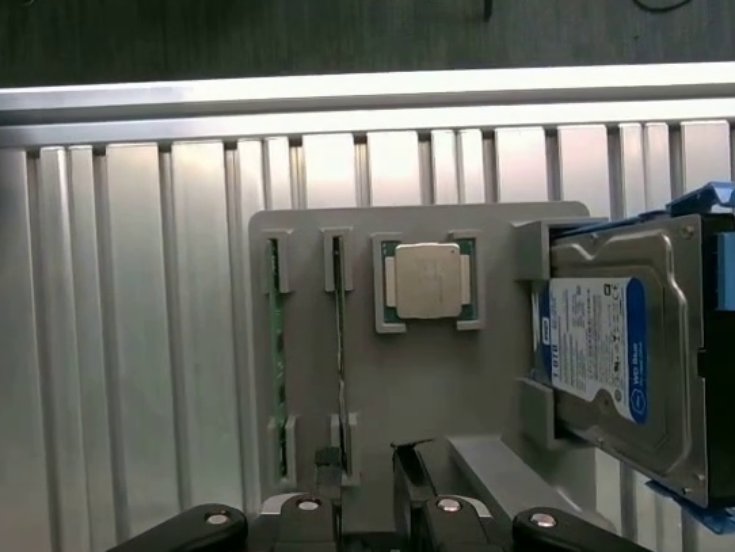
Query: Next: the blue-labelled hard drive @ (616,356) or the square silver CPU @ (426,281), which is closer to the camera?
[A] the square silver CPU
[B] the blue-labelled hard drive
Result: B
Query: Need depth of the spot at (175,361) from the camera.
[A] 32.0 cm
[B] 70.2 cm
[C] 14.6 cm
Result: A
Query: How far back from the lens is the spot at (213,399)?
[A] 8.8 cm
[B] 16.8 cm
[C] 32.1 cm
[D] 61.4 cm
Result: C
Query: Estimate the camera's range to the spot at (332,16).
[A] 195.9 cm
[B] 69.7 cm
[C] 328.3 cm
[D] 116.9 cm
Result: D
